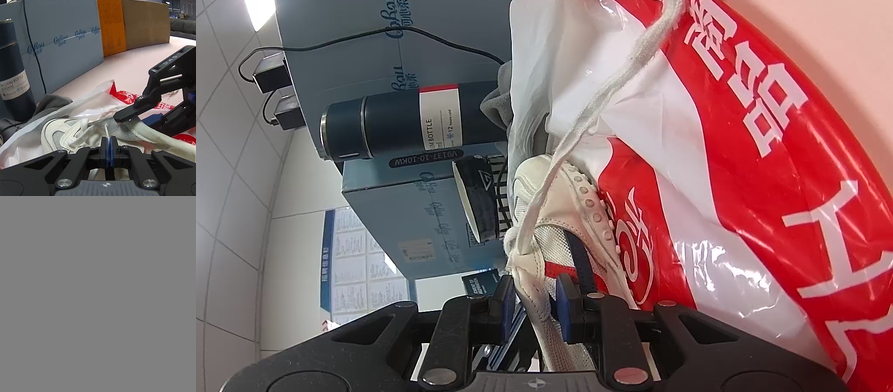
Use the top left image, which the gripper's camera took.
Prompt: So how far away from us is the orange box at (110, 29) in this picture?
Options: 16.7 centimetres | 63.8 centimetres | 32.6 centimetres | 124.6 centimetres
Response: 63.8 centimetres

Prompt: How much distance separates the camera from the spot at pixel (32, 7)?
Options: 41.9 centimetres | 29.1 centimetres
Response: 29.1 centimetres

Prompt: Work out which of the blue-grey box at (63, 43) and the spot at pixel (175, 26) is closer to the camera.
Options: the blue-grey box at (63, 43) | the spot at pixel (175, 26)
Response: the blue-grey box at (63, 43)

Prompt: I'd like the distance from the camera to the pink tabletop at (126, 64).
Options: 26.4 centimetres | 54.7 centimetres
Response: 54.7 centimetres

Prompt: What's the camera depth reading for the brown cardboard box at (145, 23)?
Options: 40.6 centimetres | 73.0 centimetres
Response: 73.0 centimetres

